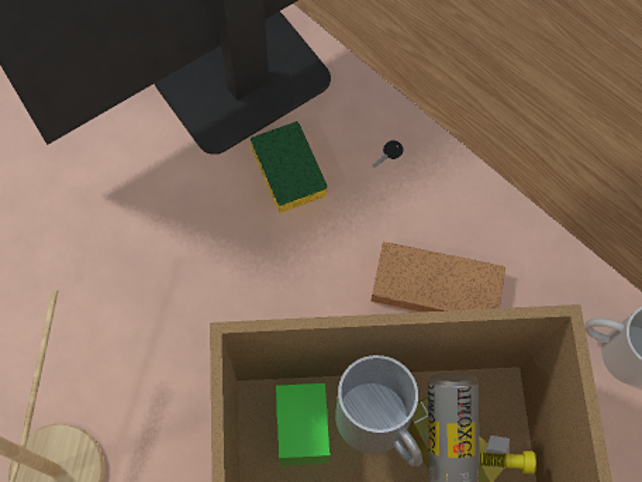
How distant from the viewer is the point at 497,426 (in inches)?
41.05

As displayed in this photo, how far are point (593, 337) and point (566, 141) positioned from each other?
91.5 centimetres

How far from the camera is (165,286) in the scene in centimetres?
110.5

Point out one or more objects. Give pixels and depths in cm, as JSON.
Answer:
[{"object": "mug", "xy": [378, 406], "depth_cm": 94.9}, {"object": "can", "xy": [454, 439], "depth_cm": 87.8}, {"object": "box", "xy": [435, 281], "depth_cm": 108.7}]

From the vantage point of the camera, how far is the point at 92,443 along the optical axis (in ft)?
3.321

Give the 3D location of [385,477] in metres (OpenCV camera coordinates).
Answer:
(0.077, 0.284, 1.016)

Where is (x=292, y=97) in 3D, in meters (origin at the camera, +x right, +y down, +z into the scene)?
(-0.041, -0.204, 1.205)

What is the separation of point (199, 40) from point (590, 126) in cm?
112.1

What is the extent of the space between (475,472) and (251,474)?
0.279 metres

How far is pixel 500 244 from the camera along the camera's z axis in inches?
44.77

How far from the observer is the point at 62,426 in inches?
40.12

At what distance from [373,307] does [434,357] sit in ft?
0.425

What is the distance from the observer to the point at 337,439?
1.032m

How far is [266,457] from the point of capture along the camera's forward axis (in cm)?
102.2

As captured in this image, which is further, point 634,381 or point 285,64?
point 285,64

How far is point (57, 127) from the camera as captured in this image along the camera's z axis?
1038mm
